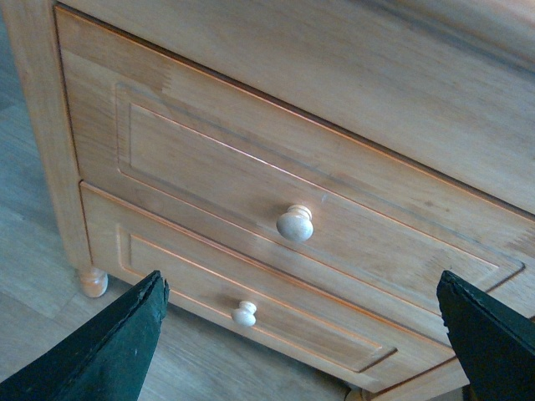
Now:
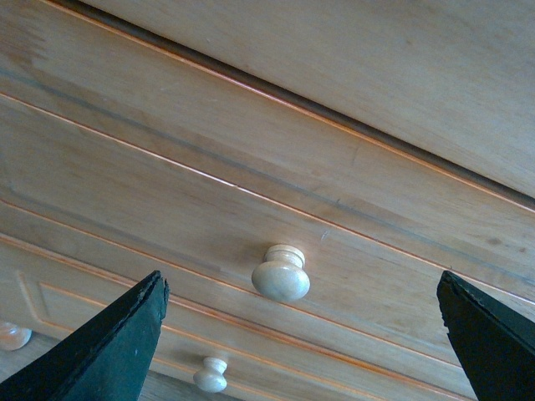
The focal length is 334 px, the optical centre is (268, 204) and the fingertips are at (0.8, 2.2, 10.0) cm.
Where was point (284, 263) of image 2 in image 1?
[297, 213]
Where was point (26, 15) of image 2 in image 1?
[164, 67]
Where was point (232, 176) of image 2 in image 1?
[267, 158]
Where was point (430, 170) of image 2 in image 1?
[382, 155]
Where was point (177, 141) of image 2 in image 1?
[236, 135]
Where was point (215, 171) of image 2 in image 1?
[257, 154]
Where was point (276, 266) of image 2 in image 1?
[291, 215]
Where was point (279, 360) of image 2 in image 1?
[295, 304]
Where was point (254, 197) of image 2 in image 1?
[280, 171]
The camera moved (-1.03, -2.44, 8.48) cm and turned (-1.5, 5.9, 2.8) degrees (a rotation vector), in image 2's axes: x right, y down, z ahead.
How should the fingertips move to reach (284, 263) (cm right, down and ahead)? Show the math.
Same point in image 1: (297, 213)
Lens distortion: small
Corrected for the turn = (297, 213) rotated by (1.5, -5.9, -2.8) degrees = (263, 204)
Disparity in y = 204 - 263 = -59 px
Pixels from centre = 204 - 204 = 0 px
Depth = (focal length · move down - pixels from centre · move ahead) / disparity = (334 · (-2.44) - 0 · 8.48) / (-59) = (-814.96 - 0) / (-59) = -814.96 / (-59) = 13.8 cm
Right of the camera = (x - centre x) · depth / focal length = (284 - 268) · 13.8 / 334 = 0.7 cm
Down from the camera = (y - centre y) · depth / focal length = (263 - 204) · 13.8 / 334 = 2.4 cm
Offset = (right, down, depth) - fingertips = (0.7, 2.4, 13.8) - (0.8, 2.2, 10.0) = (-0.1, 0.2, 3.8) cm
Is that point where the fingertips would close? no
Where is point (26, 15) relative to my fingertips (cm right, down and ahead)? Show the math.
Same point in image 1: (164, 67)
Lens distortion: small
Corrected for the turn = (164, 67) rotated by (1.5, -5.9, -2.8) degrees = (116, 57)
Disparity in x = 116 - 26 = 90 px
Pixels from centre = 116 - 268 = -152 px
Depth = (focal length · move right - pixels from centre · move ahead) / disparity = (334 · (-1.03) - (-152) · 8.48) / 90 = (-344.02 - (-1288.96)) / 90 = 944.94 / 90 = 10.5 cm
Right of the camera = (x - centre x) · depth / focal length = (26 - 268) · 10.5 / 334 = -7.6 cm
Down from the camera = (y - centre y) · depth / focal length = (15 - 204) · 10.5 / 334 = -5.9 cm
Offset = (right, down, depth) - fingertips = (-7.6, -5.9, 10.5) - (0.8, 2.2, 10.0) = (-8.4, -8.1, 0.5) cm
Is that point where the fingertips would close? no
